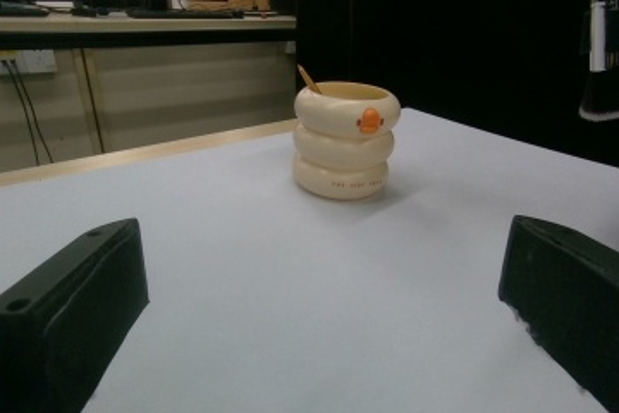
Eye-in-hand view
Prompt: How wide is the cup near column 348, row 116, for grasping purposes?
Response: 9.9 cm

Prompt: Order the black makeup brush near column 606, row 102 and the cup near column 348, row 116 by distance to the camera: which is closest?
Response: The black makeup brush

